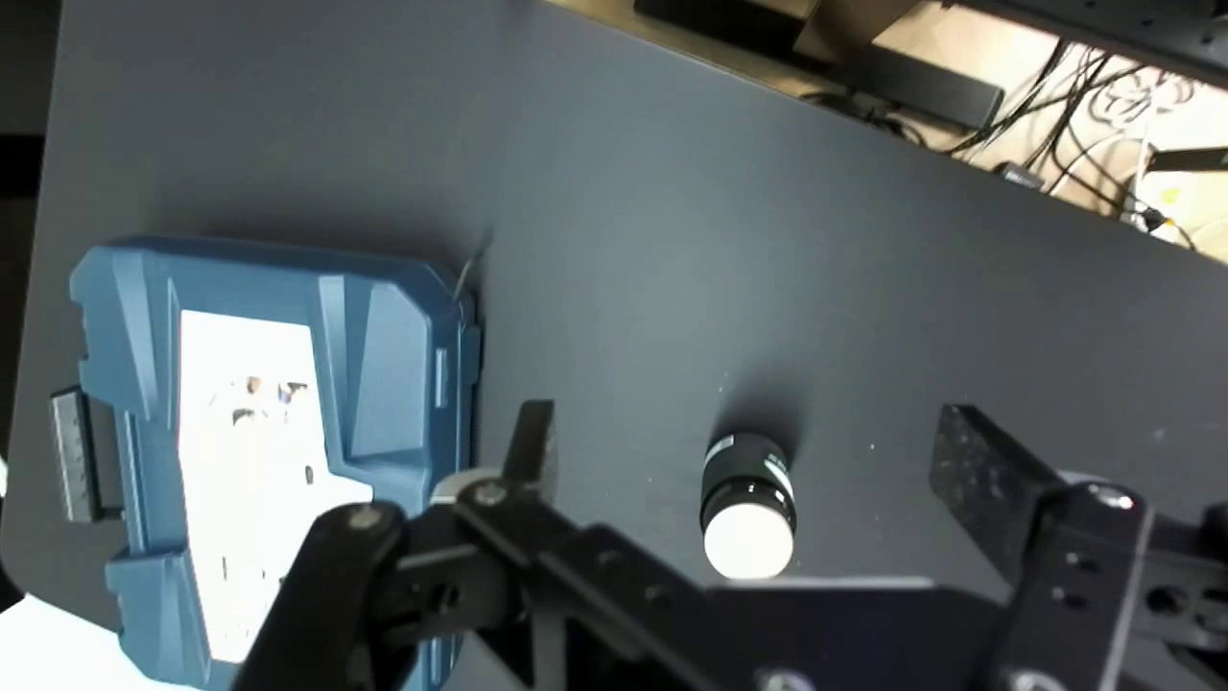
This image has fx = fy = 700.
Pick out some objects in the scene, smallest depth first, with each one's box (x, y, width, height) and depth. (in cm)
black bottle white cap: [700, 433, 96, 147]; 43.3 cm
blue plastic tool case: [70, 238, 410, 451]; 47.3 cm
black cable: [1023, 47, 71, 123]; 112.8 cm

